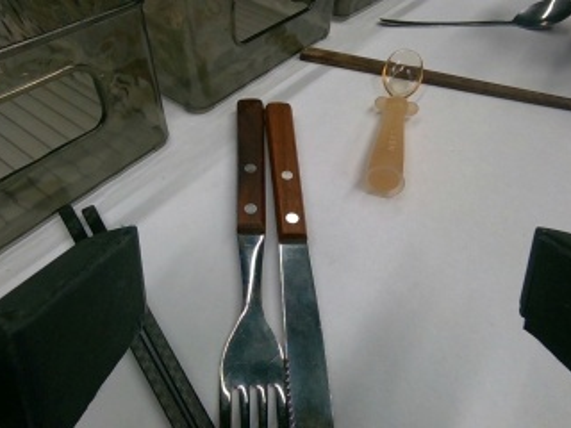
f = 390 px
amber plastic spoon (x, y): (388, 147)
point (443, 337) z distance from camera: 16 centimeters.
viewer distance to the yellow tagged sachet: Not in this picture.
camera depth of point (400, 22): 34 centimeters.
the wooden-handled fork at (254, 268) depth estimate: 17 centimeters.
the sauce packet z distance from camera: No sauce packet visible.
